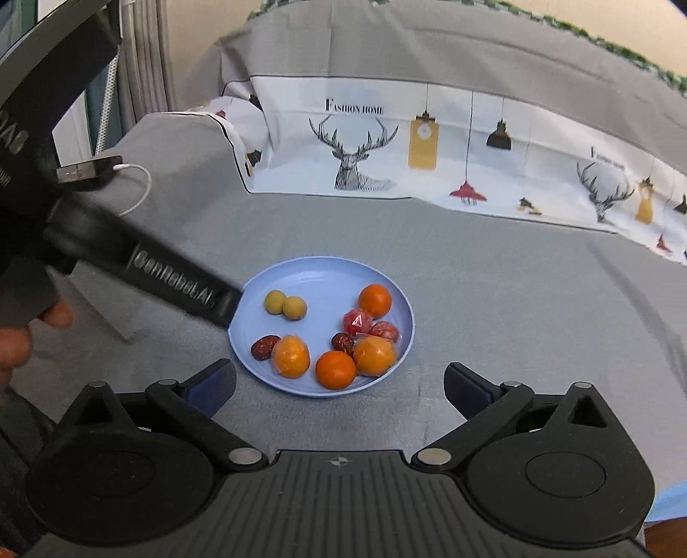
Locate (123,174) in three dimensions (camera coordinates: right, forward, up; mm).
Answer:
(-283, 330, 147)

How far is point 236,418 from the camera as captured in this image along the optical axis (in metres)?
0.267

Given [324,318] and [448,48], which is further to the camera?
[448,48]

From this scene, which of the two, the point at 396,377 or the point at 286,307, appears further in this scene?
the point at 286,307

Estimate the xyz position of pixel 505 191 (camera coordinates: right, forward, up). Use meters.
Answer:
(0.350, 0.602, 0.205)

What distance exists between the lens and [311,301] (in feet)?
1.230

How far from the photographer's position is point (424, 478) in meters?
0.051

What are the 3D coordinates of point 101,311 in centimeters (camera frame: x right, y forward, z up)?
(-26.6, 28.3, -2.6)

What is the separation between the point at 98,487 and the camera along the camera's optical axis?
3.7 cm

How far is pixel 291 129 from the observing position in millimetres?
623

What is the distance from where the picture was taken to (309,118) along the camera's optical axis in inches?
24.37

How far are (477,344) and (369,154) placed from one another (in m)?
0.475

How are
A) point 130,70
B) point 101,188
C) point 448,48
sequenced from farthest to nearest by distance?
point 130,70
point 448,48
point 101,188

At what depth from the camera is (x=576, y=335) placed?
34.1 cm

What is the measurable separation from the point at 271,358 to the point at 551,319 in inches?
14.05

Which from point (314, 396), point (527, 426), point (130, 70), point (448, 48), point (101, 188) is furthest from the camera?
point (130, 70)

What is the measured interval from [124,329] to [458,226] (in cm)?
52.1

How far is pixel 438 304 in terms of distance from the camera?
386mm

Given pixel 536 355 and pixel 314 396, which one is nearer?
pixel 314 396

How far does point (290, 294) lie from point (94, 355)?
24.2 centimetres

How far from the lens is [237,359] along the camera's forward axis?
0.314 metres

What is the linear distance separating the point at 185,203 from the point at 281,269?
19.6 cm

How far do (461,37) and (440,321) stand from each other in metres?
0.595
